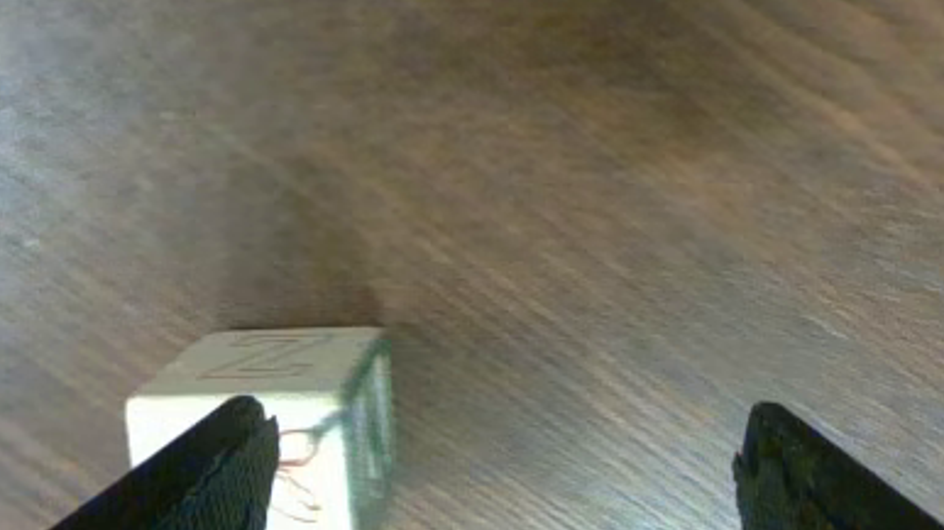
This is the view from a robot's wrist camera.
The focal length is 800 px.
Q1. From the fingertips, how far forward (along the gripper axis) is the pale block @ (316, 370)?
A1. approximately 0.023 metres

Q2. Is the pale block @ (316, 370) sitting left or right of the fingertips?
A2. left

